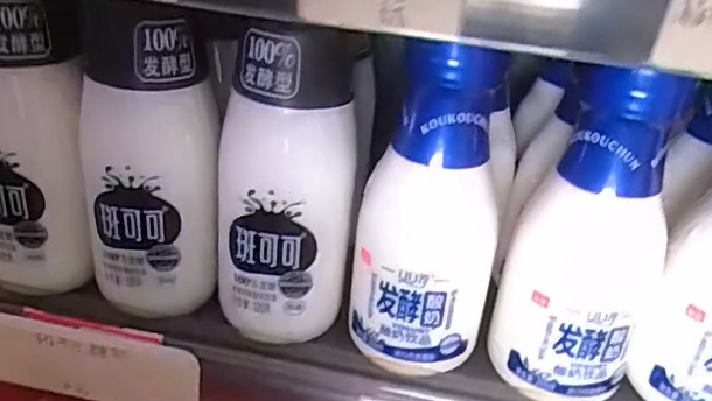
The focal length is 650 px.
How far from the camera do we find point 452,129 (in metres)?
0.252

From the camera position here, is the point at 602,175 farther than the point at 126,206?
No

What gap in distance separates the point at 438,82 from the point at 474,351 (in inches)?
5.19

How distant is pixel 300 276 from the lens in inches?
11.13

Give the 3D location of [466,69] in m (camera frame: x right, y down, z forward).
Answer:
(0.041, -0.049, 0.242)

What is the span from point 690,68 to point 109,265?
0.247m

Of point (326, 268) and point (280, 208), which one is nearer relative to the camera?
point (280, 208)

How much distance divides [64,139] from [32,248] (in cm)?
5.5

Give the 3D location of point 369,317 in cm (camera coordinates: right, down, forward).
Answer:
(0.6, 5.2, 28.8)

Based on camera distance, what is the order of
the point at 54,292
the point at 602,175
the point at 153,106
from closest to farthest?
the point at 602,175
the point at 153,106
the point at 54,292

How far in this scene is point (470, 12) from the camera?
0.708 feet

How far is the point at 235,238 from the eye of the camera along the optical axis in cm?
27.9

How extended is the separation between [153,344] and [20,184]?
9.4cm

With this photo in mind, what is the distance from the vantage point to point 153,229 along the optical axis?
0.286 metres

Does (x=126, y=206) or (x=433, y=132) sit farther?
(x=126, y=206)

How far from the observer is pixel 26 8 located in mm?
263

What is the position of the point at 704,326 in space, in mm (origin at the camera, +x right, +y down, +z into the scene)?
(140, 51, 261)

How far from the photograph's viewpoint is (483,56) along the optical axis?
0.778 ft

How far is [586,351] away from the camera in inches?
10.46

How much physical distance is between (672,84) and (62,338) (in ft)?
0.944

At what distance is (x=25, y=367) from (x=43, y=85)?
0.469 feet

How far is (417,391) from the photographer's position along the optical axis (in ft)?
0.959

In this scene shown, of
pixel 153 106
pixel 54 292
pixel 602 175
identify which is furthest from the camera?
pixel 54 292
